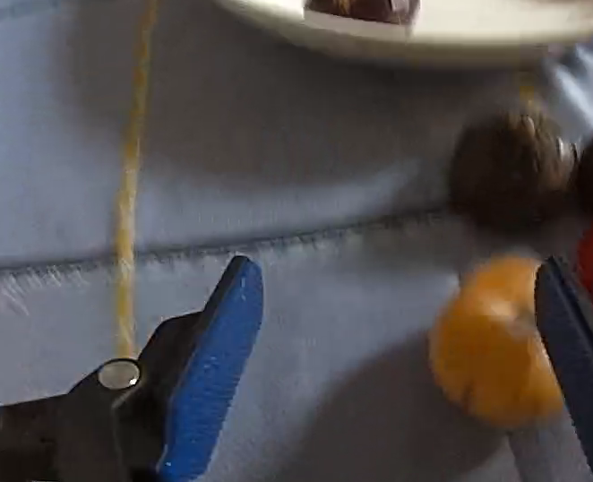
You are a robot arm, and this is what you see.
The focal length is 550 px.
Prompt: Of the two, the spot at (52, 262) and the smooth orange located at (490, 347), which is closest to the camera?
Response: the smooth orange located at (490, 347)

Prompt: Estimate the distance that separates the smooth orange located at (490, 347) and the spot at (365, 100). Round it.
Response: 5 in

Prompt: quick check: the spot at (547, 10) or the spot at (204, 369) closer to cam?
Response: the spot at (204, 369)

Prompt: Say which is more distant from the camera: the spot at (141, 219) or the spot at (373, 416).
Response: the spot at (141, 219)

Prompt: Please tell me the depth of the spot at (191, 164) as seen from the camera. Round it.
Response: 8 in

